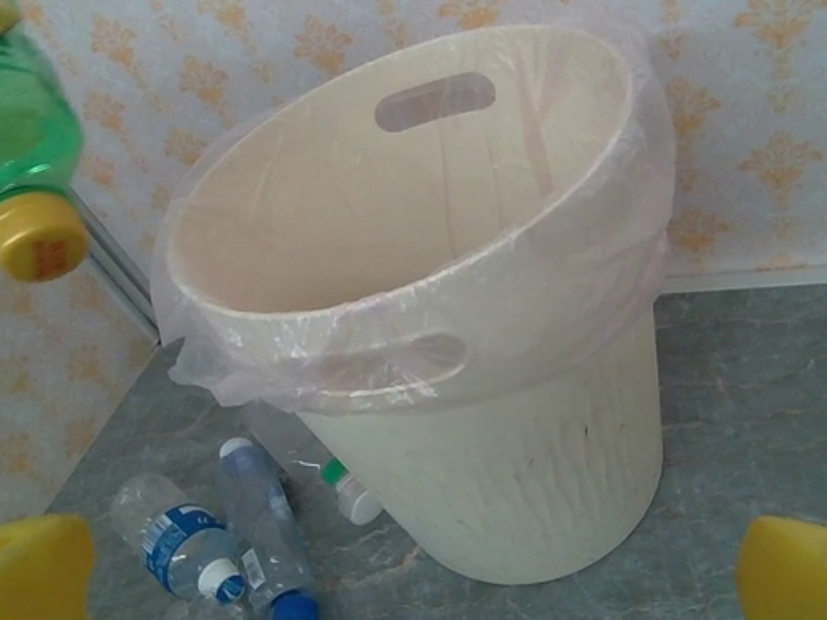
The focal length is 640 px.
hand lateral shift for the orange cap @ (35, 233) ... left: 12.6cm
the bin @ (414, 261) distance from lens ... 52.6cm
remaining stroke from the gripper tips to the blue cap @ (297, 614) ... 24.3cm
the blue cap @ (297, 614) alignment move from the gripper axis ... left: 8.4cm / down: 32.3cm
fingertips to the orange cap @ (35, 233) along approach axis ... 13.2cm
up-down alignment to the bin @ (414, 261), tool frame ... down: 12.5cm
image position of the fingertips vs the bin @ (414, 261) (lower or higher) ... lower
